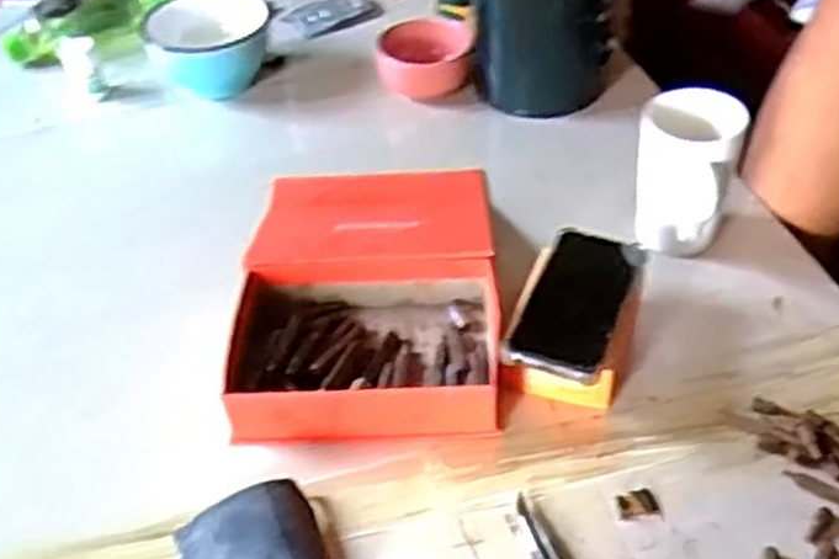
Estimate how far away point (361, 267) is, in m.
0.78
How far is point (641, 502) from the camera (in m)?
0.67
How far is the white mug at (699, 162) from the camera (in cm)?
80.7
